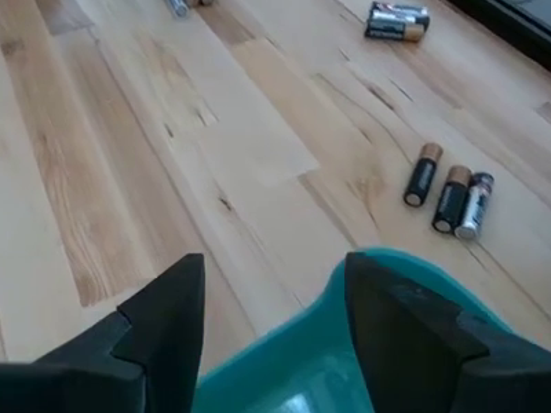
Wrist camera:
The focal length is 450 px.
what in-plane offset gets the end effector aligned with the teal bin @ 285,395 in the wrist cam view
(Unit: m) right by 0.016m; down by 0.109m
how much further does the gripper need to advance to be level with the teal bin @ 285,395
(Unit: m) 0.072m
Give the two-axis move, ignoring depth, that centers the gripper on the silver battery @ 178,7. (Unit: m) left by 0.059m; up by 0.076m
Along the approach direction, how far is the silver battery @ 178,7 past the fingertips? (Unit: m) 0.343m
